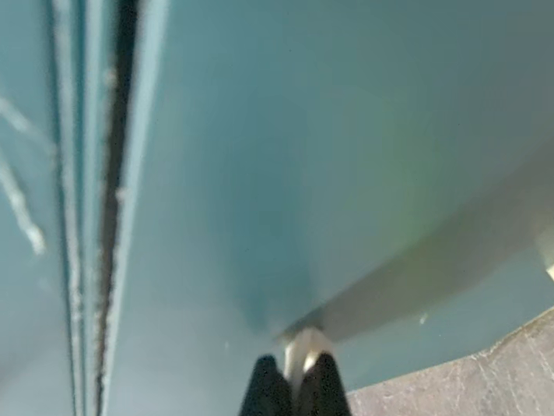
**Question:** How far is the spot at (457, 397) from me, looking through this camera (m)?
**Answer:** 0.24

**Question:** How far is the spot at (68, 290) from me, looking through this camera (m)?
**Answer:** 0.07

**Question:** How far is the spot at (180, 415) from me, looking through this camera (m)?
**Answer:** 0.13

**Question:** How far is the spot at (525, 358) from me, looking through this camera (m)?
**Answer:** 0.20

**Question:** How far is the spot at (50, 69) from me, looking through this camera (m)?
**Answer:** 0.04

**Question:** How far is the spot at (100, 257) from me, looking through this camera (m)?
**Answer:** 0.06

